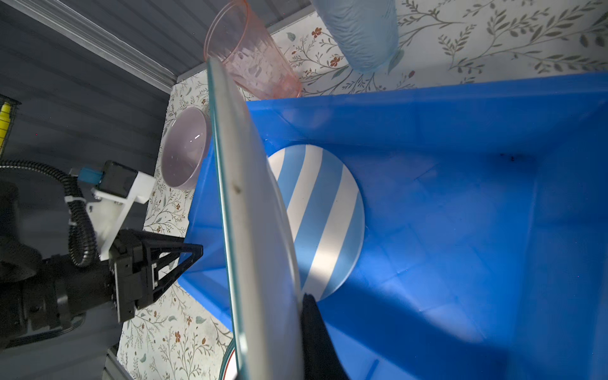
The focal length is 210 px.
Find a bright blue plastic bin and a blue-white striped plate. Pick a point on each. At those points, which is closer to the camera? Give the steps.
Bright blue plastic bin: pixel (473, 292), depth: about 19.2 cm
Blue-white striped plate: pixel (317, 185), depth: about 29.2 cm
Comparison: 19.2 < 29.2
Answer: bright blue plastic bin
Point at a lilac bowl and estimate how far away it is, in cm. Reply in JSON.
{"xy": [188, 135], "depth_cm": 46.6}
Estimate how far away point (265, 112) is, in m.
0.27
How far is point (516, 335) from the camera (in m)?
0.17
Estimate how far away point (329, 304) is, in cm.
26.1
